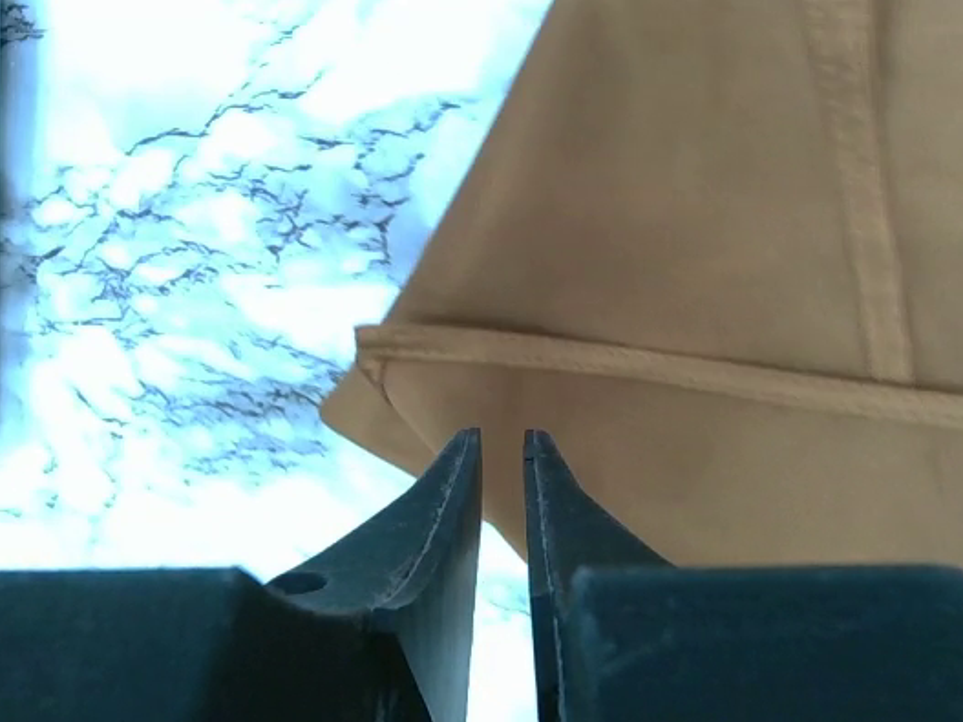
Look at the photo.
Operator: gripper pushed 2.6 cm where it points... still short of the cloth @ x=772, y=242?
[A] No
[B] Yes
Robot: [B]
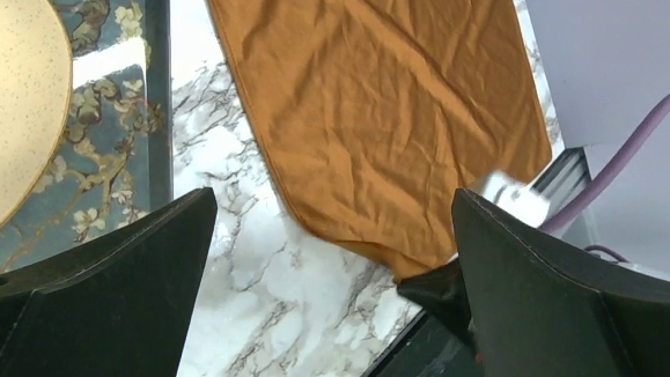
Operator: gripper pushed 20 cm where it points... still short of the bird-painted plate @ x=26, y=60?
[A] Yes
[B] No
Robot: [B]
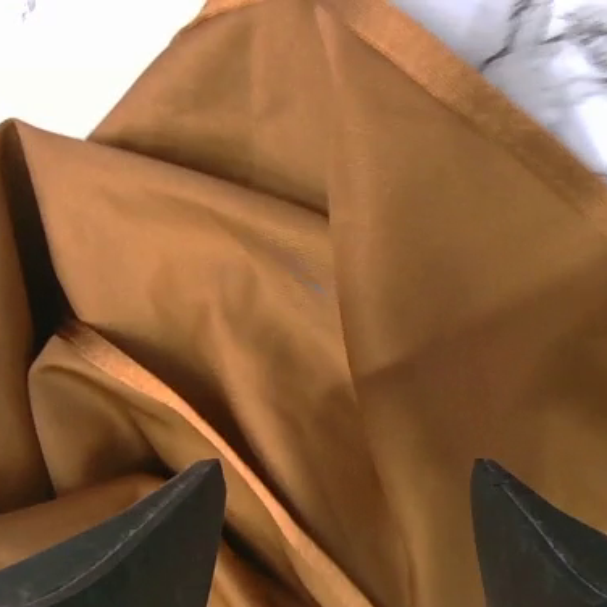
Operator: gripper pushed 12 cm where it points... still short of the cloth @ x=318, y=267?
[A] No
[B] Yes
Robot: [A]
